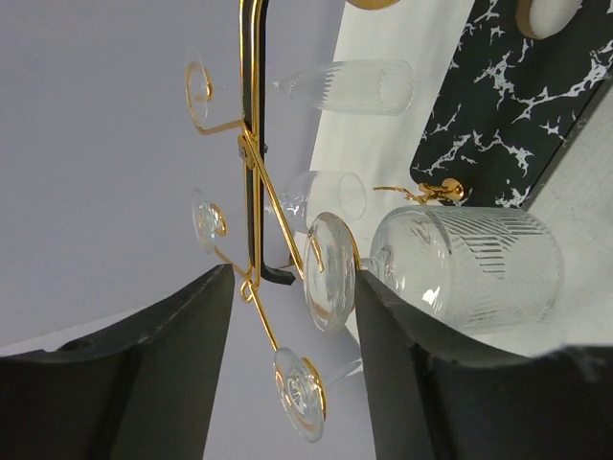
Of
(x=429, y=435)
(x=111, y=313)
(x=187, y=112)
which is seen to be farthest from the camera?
(x=111, y=313)

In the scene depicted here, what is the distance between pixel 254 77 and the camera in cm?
20.7

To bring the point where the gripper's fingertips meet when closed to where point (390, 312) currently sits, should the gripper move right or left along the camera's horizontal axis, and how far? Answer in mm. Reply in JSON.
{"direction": "right", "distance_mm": 27}

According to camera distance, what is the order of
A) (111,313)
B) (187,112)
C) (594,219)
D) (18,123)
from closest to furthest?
1. (594,219)
2. (18,123)
3. (187,112)
4. (111,313)

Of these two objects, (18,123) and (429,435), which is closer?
(429,435)

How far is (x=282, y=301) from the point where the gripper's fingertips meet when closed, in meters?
0.653

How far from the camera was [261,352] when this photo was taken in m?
0.692

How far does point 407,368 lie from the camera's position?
7.6 cm

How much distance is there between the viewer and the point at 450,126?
396 millimetres

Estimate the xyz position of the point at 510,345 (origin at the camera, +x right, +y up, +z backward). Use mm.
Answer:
(221, -120, -402)

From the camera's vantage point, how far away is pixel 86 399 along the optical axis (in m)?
0.057

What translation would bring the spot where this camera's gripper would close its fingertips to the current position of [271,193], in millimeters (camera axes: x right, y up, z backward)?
(-15, 41, -75)

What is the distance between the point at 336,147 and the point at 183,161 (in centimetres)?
24.2

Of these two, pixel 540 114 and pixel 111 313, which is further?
pixel 111 313

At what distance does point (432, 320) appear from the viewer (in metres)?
0.091

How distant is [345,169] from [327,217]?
43.0 centimetres

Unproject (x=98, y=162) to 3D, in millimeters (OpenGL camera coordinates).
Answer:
(-282, 98, -510)

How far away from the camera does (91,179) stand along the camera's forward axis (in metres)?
0.520

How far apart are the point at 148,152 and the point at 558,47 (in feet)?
1.610

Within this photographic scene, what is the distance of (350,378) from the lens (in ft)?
2.238

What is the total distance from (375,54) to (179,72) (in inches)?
10.23

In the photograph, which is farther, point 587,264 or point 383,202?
point 383,202

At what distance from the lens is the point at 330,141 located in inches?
24.42

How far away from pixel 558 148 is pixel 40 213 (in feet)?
2.000

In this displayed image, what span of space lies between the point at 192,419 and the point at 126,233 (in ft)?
1.831

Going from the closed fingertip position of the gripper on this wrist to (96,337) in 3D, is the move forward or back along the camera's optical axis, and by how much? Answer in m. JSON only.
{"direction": "back", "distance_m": 0.069}

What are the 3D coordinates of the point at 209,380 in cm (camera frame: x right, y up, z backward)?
(-3.2, -4.9, -12.4)
